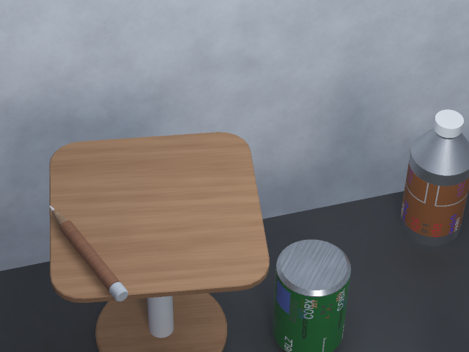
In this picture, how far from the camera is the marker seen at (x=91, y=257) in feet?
3.5
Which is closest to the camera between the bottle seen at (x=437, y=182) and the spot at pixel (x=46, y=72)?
bottle seen at (x=437, y=182)
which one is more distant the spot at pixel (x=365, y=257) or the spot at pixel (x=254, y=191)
spot at pixel (x=365, y=257)
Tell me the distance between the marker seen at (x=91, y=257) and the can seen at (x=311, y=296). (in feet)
0.7
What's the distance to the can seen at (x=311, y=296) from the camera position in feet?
3.8
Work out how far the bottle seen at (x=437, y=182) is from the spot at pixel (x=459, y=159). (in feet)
0.1
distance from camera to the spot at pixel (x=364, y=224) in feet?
4.5
